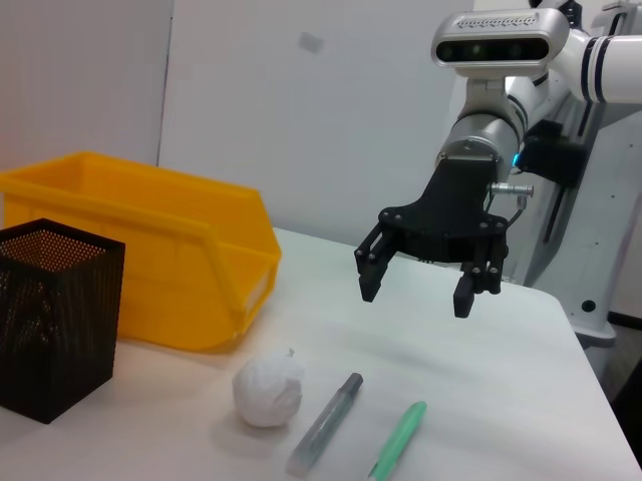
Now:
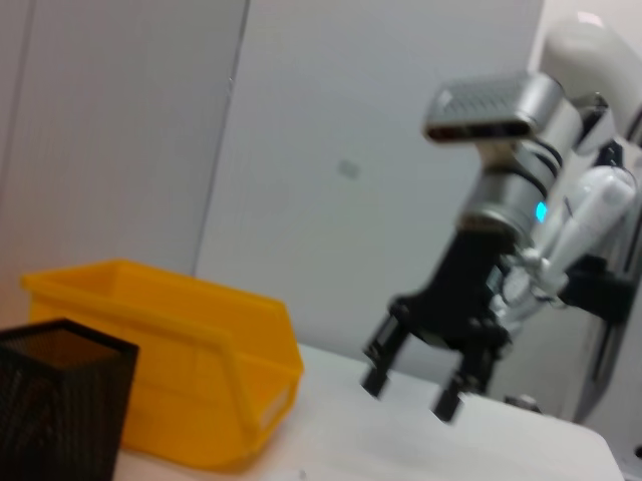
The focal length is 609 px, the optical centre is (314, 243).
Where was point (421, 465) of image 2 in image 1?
[395, 333]
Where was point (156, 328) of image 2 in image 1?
[137, 223]
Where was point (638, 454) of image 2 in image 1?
[585, 308]
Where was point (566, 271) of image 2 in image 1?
[523, 139]
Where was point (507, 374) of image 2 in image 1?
hidden
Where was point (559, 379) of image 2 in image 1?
[512, 242]
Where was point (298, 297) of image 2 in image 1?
[267, 181]
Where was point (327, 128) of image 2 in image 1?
[288, 0]
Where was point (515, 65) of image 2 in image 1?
out of view
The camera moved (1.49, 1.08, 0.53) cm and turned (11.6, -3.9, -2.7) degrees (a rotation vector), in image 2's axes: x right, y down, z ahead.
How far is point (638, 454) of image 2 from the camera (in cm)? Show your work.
In image 1: (585, 308)
Lens distortion: small
Corrected for the turn = (585, 308) rotated by (-11.6, 3.9, 2.7) degrees = (644, 457)
Parallax in x = 644 − 638 = 6 px, too small to triangulate
Estimated depth ≈ 188.5 cm
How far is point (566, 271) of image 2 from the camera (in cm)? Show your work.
In image 1: (523, 139)
Lens distortion: small
Corrected for the turn = (523, 139) rotated by (-11.6, 3.9, 2.7) degrees = (570, 273)
Parallax in x = 570 − 566 = 4 px, too small to triangulate
Estimated depth ≈ 181.2 cm
